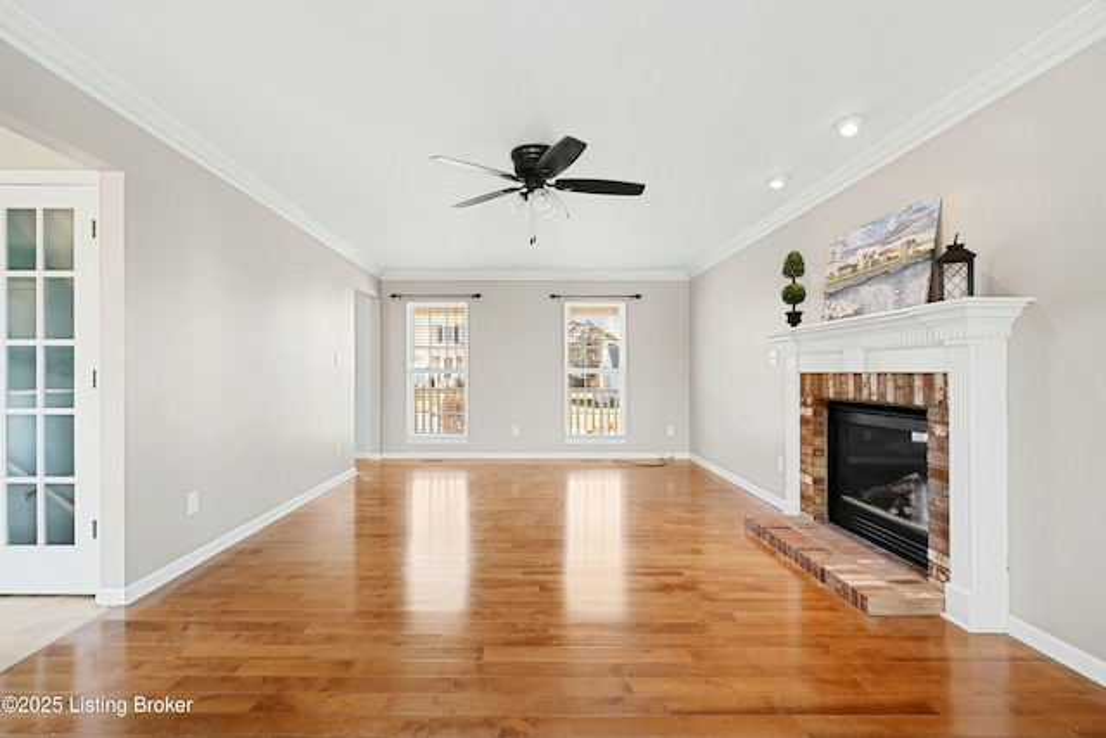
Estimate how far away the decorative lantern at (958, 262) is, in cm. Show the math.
Edges: (956, 232), (961, 298)
Actual span ≈ 31.1 cm
Apparent span = √((961 - 956)² + (298 - 232)²) = 66 px
Focal length ≈ 560 px
Distance from the camera = focal length · actual span / apparent span = 560 · 31.1 / 66 = 263.9 cm
